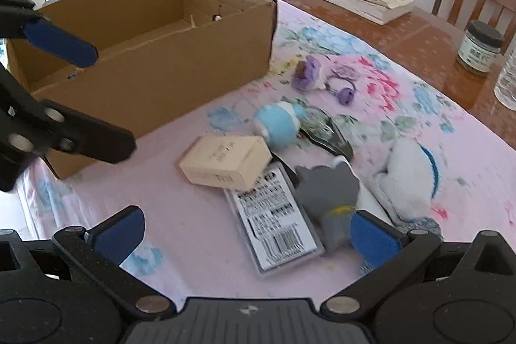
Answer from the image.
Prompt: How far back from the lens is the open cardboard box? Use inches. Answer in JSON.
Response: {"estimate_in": 11.5}

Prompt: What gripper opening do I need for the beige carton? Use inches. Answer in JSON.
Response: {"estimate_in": 1.9}

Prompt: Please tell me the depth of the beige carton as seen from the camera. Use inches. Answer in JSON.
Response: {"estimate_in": 9.8}

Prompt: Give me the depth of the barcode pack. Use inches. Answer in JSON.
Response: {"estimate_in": 9.7}

